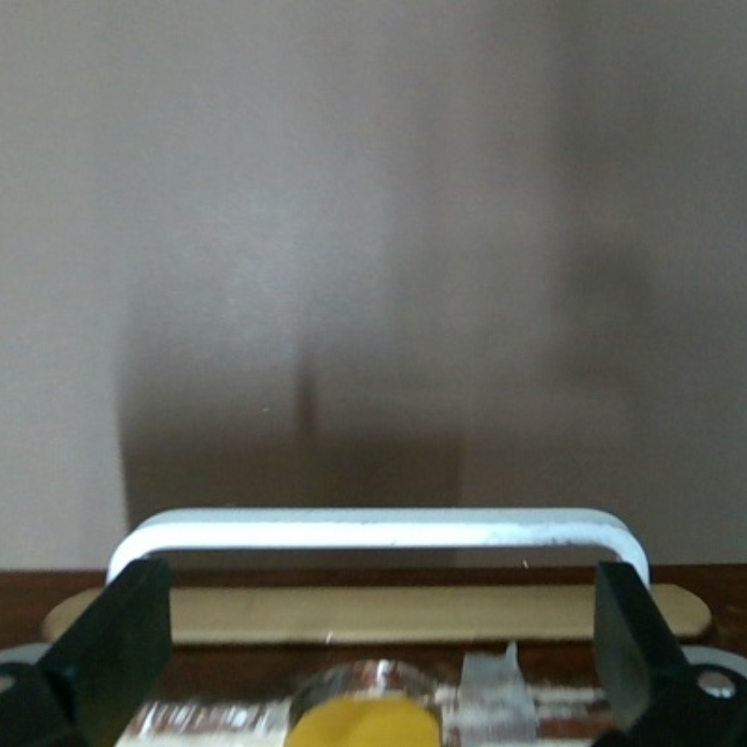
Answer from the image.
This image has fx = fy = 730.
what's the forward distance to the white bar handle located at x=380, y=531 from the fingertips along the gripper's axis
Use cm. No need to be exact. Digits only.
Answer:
6
